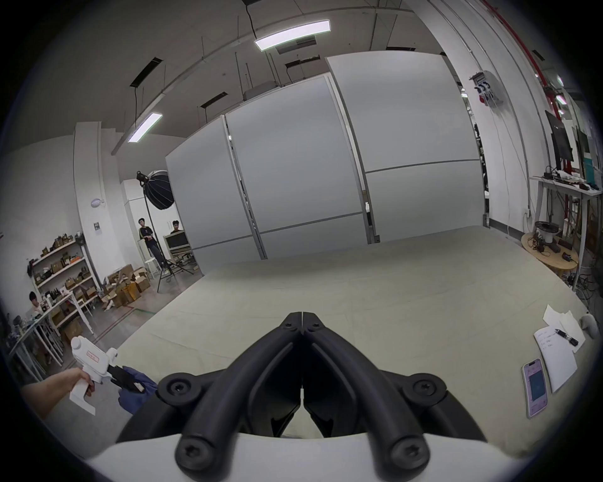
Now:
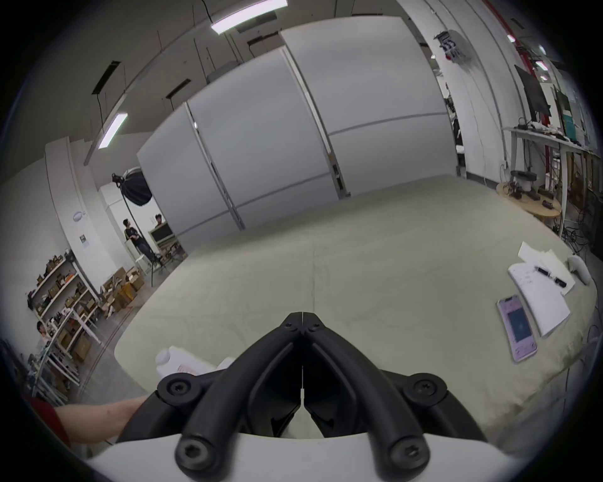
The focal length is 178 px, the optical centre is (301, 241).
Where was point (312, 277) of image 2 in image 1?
[352, 334]
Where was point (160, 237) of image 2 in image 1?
[174, 244]
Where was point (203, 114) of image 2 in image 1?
[240, 130]
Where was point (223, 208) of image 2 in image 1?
[246, 232]
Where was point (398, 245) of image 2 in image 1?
[439, 306]
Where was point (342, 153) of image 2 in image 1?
[376, 193]
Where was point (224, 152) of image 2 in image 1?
[256, 174]
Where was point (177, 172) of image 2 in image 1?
[204, 185]
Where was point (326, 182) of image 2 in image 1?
[356, 221]
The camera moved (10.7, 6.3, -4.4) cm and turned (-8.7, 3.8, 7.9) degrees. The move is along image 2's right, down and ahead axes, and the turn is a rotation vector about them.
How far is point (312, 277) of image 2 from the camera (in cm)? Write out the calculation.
In image 1: (352, 334)
Lens distortion: too large to triangulate
Depth by eye ≈ 53.6 cm
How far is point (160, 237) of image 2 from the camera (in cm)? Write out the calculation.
In image 1: (174, 244)
Lens distortion: too large to triangulate
Depth by eye ≈ 338.9 cm
